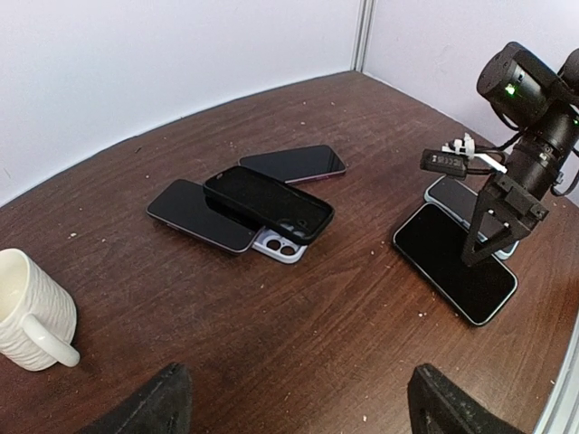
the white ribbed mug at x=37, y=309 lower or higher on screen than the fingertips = higher
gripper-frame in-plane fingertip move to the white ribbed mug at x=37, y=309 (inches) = 9.0 to the left, 2.3 down
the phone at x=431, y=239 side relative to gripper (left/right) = right
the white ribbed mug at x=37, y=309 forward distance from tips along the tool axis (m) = 0.080
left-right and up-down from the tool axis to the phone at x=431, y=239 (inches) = 6.1 to the right, 2.6 down
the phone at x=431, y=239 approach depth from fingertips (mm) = 241
